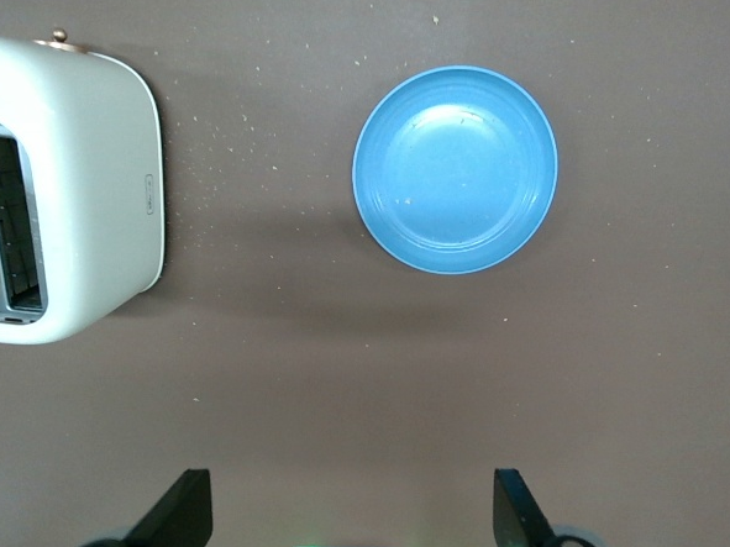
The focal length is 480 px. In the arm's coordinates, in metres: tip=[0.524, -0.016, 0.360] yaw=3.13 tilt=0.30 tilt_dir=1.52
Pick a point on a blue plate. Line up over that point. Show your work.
Blue plate: at (456, 162)
Where the gripper would land: (376, 230)
Offset right in the image ≈ 0.080 m
Offset up in the image ≈ 0.064 m
Image right, in the arm's axes = (cos(yaw), sin(yaw)) = (cos(3.13), sin(3.13)) = (-1.000, 0.012)
Image up, in the arm's axes = (-sin(yaw), cos(yaw)) = (-0.012, -1.000)
Move = offset right × image right + offset up × image up = 0.080 × (-1.000, 0.012) + 0.064 × (-0.012, -1.000) = (-0.081, -0.063) m
Target = tip + move = (0.524, -0.016) + (-0.081, -0.063) = (0.443, -0.079) m
Length of the move = √((-0.081)² + (-0.063)²) = 0.103 m
Lined up before the move (within 0.02 m)? 0.103 ≥ 0.02, so no
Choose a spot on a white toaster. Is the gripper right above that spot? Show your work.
White toaster: at (74, 178)
Where the gripper would land: (376, 230)
Offset right in the image ≈ -0.212 m
Offset up in the image ≈ 0.076 m
Image right, in the arm's axes = (cos(yaw), sin(yaw)) = (cos(3.13), sin(3.13)) = (-1.000, 0.012)
Image up, in the arm's axes = (-sin(yaw), cos(yaw)) = (-0.012, -1.000)
Move = offset right × image right + offset up × image up = -0.212 × (-1.000, 0.012) + 0.076 × (-0.012, -1.000) = (0.211, -0.079) m
Target = tip + move = (0.524, -0.016) + (0.211, -0.079) = (0.735, -0.095) m
Length of the move = √(0.211² + (-0.079)²) = 0.225 m
Lined up (within 0.02 m)? 0.225 ≥ 0.02, so no
